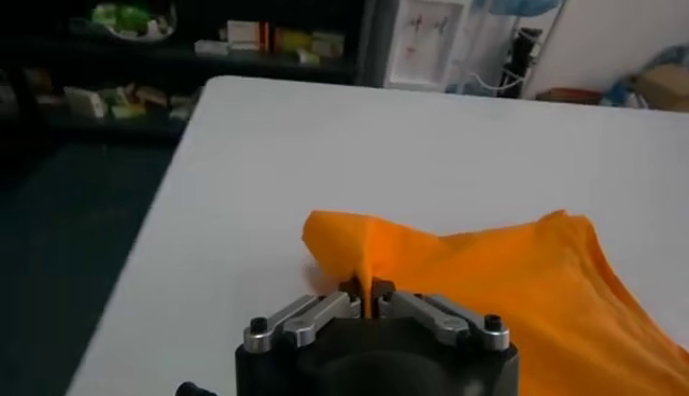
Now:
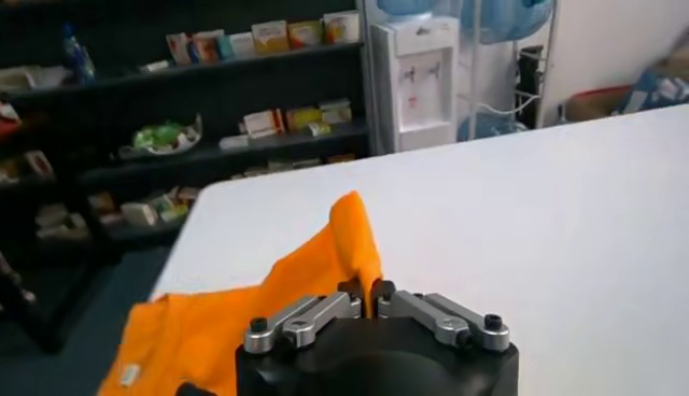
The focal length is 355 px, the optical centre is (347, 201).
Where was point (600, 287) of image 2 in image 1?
[615, 249]
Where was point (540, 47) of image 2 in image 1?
[540, 32]
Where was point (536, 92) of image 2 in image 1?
[523, 75]
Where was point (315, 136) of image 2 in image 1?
[303, 62]
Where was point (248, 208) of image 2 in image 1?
[265, 109]
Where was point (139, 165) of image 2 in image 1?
[94, 44]
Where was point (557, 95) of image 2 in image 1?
[537, 84]
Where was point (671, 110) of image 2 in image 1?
[667, 114]
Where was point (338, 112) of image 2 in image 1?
[331, 45]
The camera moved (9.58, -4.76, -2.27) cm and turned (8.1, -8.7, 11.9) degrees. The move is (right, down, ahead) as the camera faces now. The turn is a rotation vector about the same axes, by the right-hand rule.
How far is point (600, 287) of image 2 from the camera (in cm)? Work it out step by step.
Match in image 1: (615, 249)
Lens distortion: small
With the camera's turn undone = (615, 249) rotated by (-8.1, 8.7, -11.9) degrees = (729, 239)
Shift in x = 729 - 600 = 129 px
Pixels from centre = 729 - 347 = 382 px
Depth = (focal length × move right - pixels from centre × move ahead) / shift = (355 × 9.58 - 382 × (-2.27)) / 129 = (3400.9 - (-867.14)) / 129 = 4268.04 / 129 = 33.1 cm
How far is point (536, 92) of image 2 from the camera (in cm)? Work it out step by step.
Match in image 1: (523, 75)
Lens distortion: small
With the camera's turn undone = (523, 75) rotated by (-8.1, 8.7, -11.9) degrees = (558, 81)
Shift in x = 558 - 536 = 22 px
Pixels from centre = 558 - 347 = 211 px
Depth = (focal length × move right - pixels from centre × move ahead) / shift = (355 × 9.58 - 211 × (-2.27)) / 22 = (3400.9 - (-478.97)) / 22 = 3879.87 / 22 = 176.4 cm
